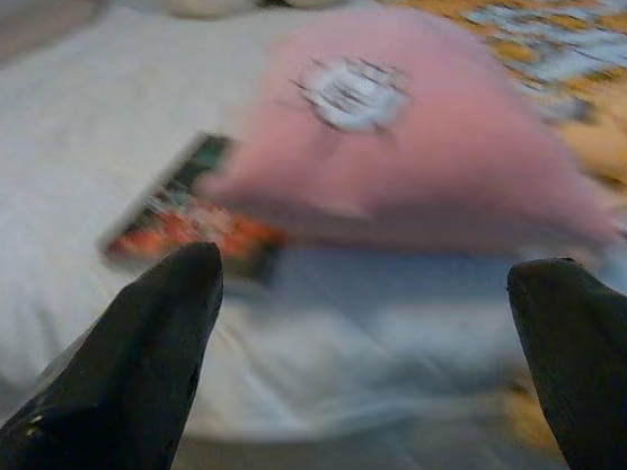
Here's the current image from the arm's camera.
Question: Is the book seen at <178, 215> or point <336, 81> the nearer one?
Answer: point <336, 81>

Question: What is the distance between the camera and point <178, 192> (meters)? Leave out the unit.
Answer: 0.435

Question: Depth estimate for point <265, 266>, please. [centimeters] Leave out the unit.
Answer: 36.3

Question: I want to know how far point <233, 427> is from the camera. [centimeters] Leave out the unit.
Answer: 32.3

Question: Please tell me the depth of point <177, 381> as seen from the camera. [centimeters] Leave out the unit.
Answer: 7.5

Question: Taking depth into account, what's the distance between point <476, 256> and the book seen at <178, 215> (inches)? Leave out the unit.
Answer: 10.0

